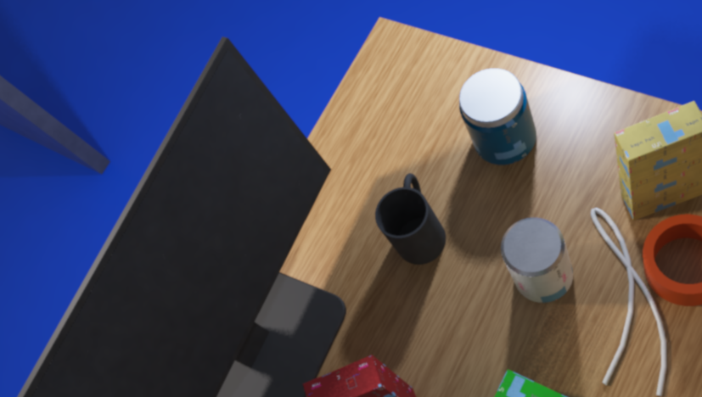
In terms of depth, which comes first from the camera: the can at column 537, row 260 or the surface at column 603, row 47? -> The can at column 537, row 260
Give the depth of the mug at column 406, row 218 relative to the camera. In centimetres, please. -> Roughly 115.0 cm
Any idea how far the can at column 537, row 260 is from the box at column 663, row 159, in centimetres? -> Roughly 17.9 cm
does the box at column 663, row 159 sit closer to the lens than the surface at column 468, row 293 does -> Yes
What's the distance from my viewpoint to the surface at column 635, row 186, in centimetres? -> Roughly 97.6 cm
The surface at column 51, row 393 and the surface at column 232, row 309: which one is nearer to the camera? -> The surface at column 51, row 393
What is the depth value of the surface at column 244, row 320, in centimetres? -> Roughly 106.9 cm
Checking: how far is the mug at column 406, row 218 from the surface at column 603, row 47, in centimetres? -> Roughly 107.2 cm
